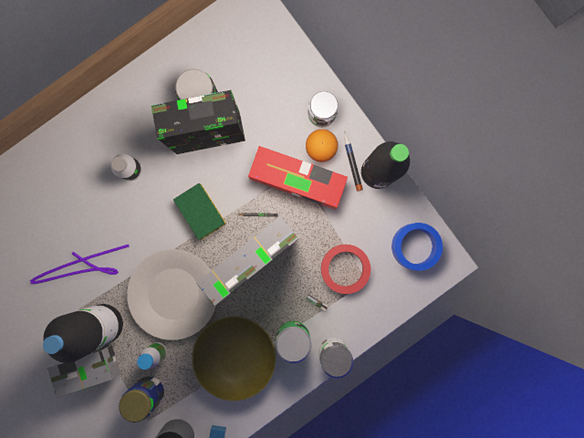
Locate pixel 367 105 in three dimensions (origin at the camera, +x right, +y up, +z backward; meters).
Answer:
(0.265, 0.399, -2.327)

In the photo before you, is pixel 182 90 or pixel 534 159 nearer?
pixel 182 90

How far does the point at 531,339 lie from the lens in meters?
2.293

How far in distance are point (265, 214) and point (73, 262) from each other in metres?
0.433

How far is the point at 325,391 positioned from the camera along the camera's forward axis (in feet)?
7.500

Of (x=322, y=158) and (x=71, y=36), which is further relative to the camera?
(x=71, y=36)

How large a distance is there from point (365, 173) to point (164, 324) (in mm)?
542

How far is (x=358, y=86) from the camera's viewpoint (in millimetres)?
2330

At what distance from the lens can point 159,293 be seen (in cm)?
145.0

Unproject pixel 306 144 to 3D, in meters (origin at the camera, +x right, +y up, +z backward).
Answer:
(0.030, 0.160, -1.426)

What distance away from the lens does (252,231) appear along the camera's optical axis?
1.460 m

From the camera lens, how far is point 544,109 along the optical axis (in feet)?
7.632

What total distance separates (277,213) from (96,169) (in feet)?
1.360

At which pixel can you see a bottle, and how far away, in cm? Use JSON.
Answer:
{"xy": [81, 332], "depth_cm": 120.3}

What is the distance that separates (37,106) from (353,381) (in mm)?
1422

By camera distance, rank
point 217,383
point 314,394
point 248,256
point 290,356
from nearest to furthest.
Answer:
point 248,256, point 290,356, point 217,383, point 314,394

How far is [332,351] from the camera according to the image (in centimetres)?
132.8

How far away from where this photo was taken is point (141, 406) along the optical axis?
130.7cm
